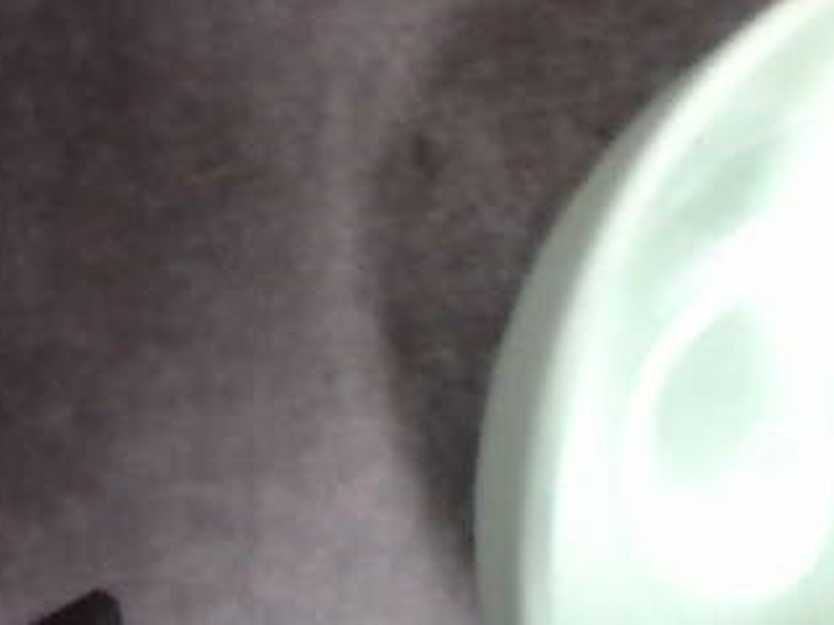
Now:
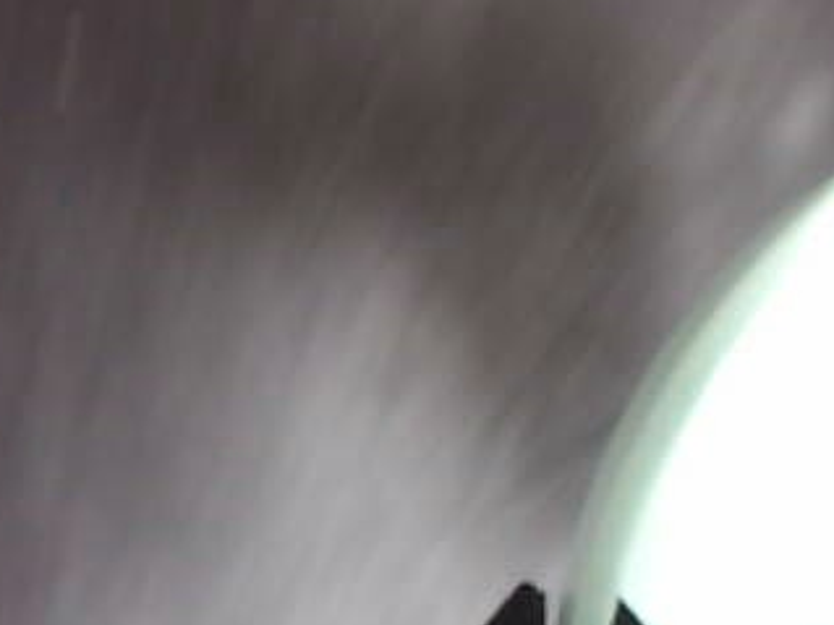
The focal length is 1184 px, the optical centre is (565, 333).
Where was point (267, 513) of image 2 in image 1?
[303, 322]
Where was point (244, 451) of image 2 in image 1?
[273, 247]
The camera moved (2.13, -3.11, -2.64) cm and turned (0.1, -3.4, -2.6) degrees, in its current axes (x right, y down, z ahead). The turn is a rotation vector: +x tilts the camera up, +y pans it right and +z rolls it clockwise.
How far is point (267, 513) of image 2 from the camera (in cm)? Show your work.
Same point in image 1: (303, 322)
Lens distortion: small
Without the rotation = (303, 322) rotated by (-0.1, 3.4, 2.6) degrees = (377, 314)
Parallax in y = 314 − 513 = -199 px
Pixels from centre = 314 − 333 = -19 px
Depth = (focal length × move down − pixels from centre × move ahead) / parallax = (1184 × (-3.11) − (-19) × (-2.64)) / (-199) = (-3682.24 − 50.16) / (-199) = -3732.4 / (-199) = 18.8 cm
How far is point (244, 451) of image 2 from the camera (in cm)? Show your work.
Same point in image 1: (273, 247)
Lens distortion: small
Without the rotation = (273, 247) rotated by (-0.1, 3.4, 2.6) degrees = (351, 239)
Parallax in y = 239 − 451 = -212 px
Pixels from centre = 239 − 333 = -94 px
Depth = (focal length × move down − pixels from centre × move ahead) / parallax = (1184 × (-3.11) − (-94) × (-2.64)) / (-212) = (-3682.24 − 248.16) / (-212) = -3930.4 / (-212) = 18.5 cm
